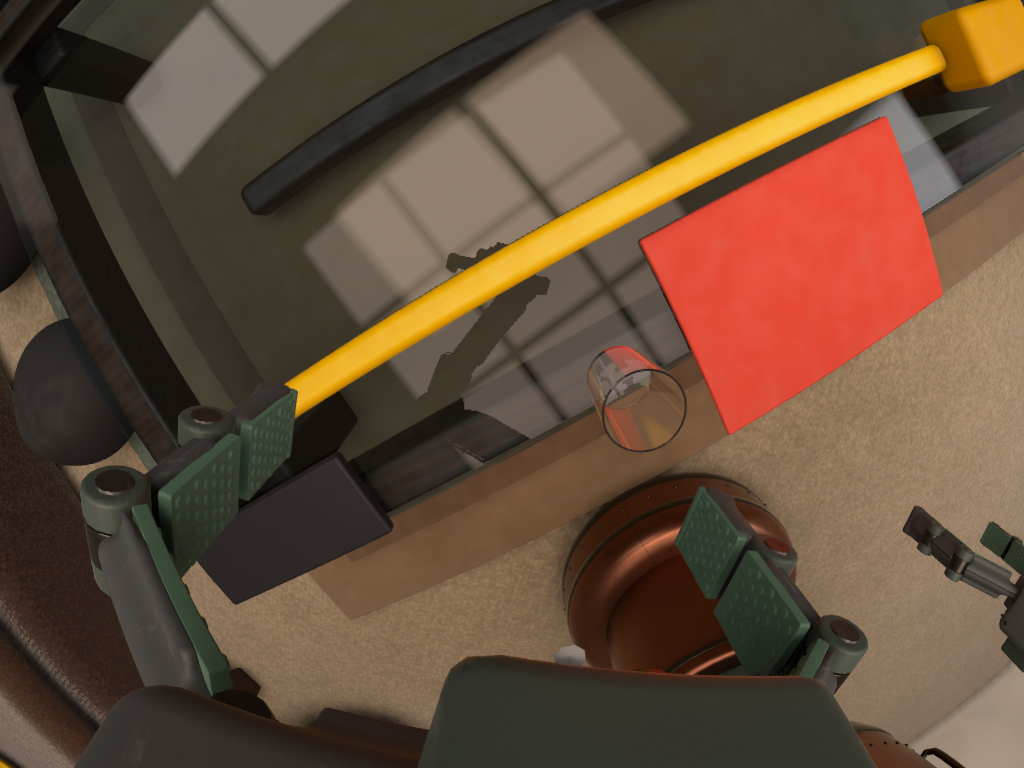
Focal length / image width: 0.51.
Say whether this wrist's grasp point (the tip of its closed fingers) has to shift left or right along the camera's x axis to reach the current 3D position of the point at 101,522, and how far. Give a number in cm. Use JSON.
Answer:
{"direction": "left", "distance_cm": 7.5}

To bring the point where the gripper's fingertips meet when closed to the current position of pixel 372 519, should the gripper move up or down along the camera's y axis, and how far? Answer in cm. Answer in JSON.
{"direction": "down", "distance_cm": 12.1}

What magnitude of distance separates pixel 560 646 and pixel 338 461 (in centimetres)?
95.5

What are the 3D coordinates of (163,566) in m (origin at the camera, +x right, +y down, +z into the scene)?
(-0.059, 0.031, 0.071)

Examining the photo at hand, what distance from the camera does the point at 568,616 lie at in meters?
1.014

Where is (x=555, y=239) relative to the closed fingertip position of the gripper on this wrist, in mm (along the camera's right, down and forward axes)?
(45, -162, 297)

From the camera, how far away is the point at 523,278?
0.482 meters

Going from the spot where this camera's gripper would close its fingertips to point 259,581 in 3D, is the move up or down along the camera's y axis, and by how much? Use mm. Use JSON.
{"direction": "down", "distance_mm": 222}

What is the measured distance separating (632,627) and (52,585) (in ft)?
4.268

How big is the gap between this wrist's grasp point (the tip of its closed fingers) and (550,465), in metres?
0.894

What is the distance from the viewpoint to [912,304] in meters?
0.510

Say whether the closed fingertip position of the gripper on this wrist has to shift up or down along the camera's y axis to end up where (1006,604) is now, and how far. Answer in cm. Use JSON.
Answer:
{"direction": "down", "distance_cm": 14.1}

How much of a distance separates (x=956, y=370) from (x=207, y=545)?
1556 millimetres

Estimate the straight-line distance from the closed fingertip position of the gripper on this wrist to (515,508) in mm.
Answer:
936

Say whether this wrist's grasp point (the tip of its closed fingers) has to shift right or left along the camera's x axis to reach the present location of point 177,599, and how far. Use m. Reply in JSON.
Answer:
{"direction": "left", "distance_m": 0.048}

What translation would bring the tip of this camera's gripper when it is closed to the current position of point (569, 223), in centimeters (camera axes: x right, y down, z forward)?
(5.7, -17.7, 29.4)

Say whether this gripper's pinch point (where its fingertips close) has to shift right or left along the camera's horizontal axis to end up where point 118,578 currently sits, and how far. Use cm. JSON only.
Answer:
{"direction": "left", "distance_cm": 6.6}

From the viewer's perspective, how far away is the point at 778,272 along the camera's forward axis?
498mm

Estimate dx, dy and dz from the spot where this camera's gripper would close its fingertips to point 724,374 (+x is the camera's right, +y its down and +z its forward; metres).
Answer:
(0.232, -0.040, 0.360)

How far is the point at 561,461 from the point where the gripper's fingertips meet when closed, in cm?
89.3
